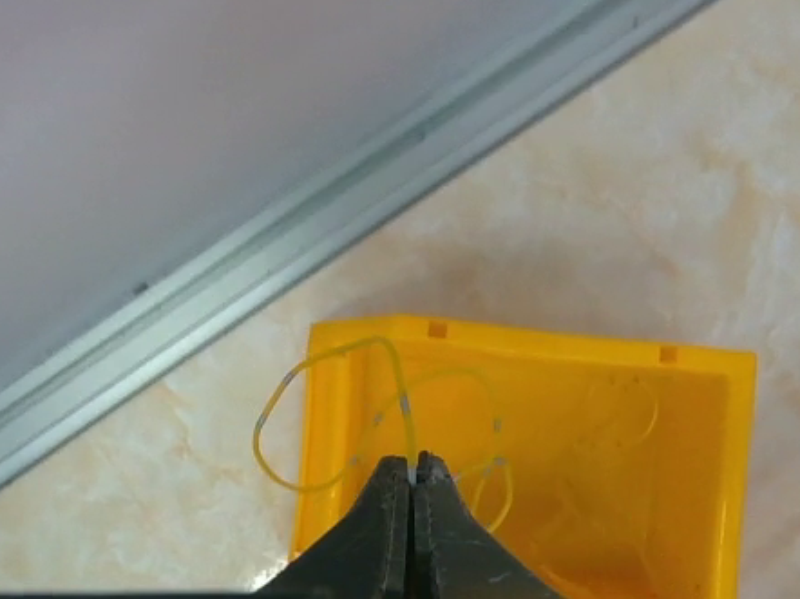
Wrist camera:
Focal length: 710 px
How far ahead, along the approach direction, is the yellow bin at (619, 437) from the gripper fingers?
12.0 centimetres
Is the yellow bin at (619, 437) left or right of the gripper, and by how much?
right: 10.0 centimetres
